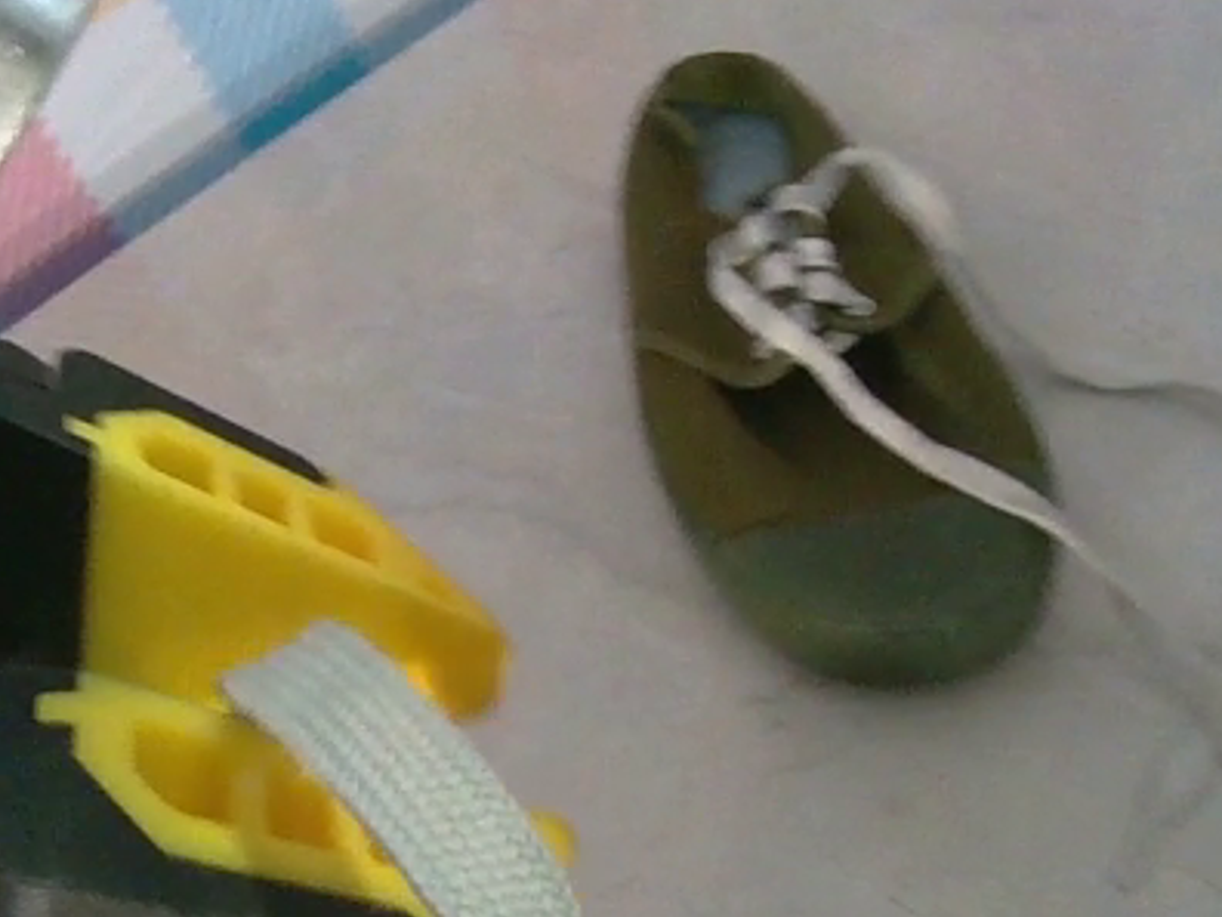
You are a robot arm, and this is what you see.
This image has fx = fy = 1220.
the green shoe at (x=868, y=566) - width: 9.7 centimeters
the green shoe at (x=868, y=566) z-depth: 30.3 centimeters
